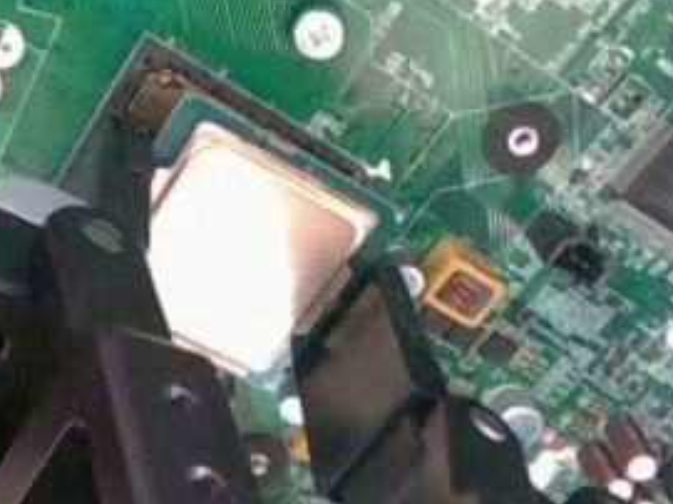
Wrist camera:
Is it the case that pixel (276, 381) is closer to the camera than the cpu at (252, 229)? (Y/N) N
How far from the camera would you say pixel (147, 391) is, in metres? Pixel (147, 391) sits about 0.085 m away.
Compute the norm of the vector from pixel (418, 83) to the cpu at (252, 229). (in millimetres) It comes to 33 mm.
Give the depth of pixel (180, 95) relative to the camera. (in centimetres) The depth is 14.5 cm.
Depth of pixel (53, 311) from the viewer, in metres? 0.099 m from the camera.
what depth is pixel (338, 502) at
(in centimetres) Roughly 14.0 cm.
